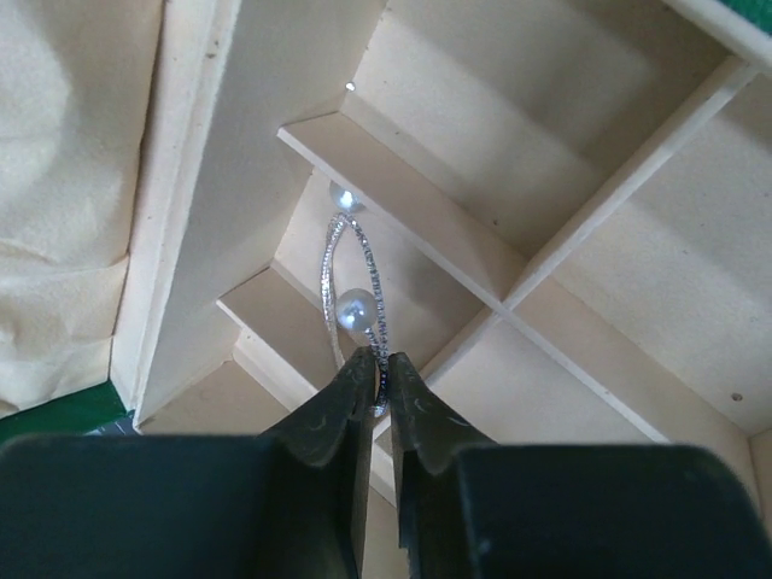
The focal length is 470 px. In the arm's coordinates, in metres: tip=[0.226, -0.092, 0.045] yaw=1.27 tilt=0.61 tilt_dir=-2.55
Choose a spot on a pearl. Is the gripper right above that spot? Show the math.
Pearl: pixel (357, 308)
Where the gripper would land: (423, 311)
Error right in the image ≈ -0.025 m
Error up in the image ≈ -0.003 m
Image right, in the arm's axes = (cos(yaw), sin(yaw)) = (cos(1.27), sin(1.27)) = (0.296, 0.955)
Image up, in the arm's axes = (-sin(yaw), cos(yaw)) = (-0.955, 0.296)
Move = error right × image right + error up × image up = -0.025 × (0.296, 0.955) + (-0.003) × (-0.955, 0.296) = (-0.005, -0.025) m
Goal = tip + move = (0.226, -0.092) + (-0.005, -0.025) = (0.221, -0.117) m
Length of the move = √((-0.005)² + (-0.025)²) = 0.025 m
Lined up (within 0.02 m)? 0.025 ≥ 0.02, so no
